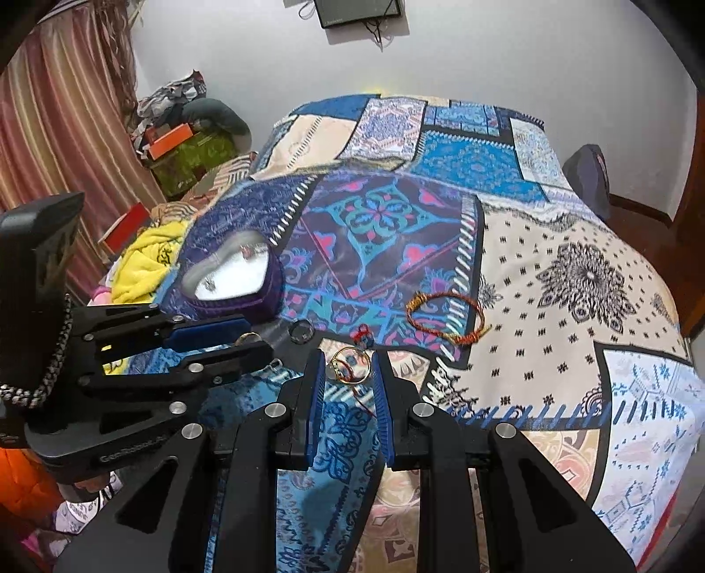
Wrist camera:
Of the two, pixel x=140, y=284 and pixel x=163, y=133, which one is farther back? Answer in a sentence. My answer is pixel x=163, y=133.
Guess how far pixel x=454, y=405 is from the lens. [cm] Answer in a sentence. That's 14.8 cm.
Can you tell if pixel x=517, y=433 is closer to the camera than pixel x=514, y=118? yes
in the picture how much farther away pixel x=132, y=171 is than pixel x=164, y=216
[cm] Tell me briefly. Around 43.2 cm deeper.
